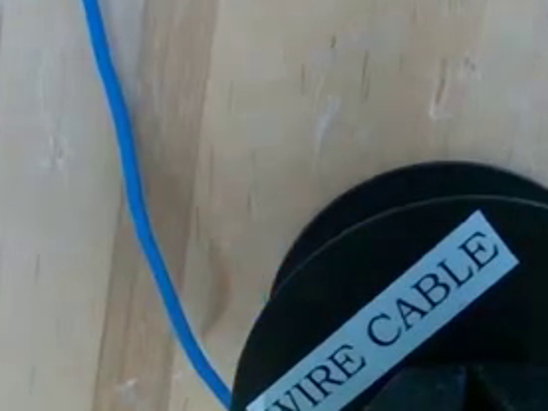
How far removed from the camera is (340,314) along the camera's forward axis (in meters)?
0.093

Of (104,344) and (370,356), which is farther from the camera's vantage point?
(104,344)

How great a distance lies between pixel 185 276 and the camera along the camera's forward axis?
121 millimetres

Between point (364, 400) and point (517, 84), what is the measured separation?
5.9 centimetres

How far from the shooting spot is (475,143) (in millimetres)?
110

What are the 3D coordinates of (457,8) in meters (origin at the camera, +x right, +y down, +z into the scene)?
(0.031, -0.033, 0.107)

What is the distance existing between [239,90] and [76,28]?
29 mm

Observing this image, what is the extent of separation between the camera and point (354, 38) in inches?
4.32

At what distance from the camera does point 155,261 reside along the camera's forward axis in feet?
0.397

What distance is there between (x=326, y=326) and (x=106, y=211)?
0.049 metres

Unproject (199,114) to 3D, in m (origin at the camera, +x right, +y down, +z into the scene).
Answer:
(-0.012, -0.016, 0.116)

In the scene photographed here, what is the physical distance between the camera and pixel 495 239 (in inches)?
3.45

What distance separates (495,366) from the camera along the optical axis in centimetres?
8.3

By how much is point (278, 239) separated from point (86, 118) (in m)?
0.039

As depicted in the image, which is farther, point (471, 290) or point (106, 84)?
point (106, 84)

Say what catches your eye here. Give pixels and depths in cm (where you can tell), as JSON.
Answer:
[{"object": "blue cord", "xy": [130, 167]}, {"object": "spool", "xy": [463, 346], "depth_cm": 8.7}]

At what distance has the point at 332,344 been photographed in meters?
0.094

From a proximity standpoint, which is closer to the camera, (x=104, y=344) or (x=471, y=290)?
(x=471, y=290)
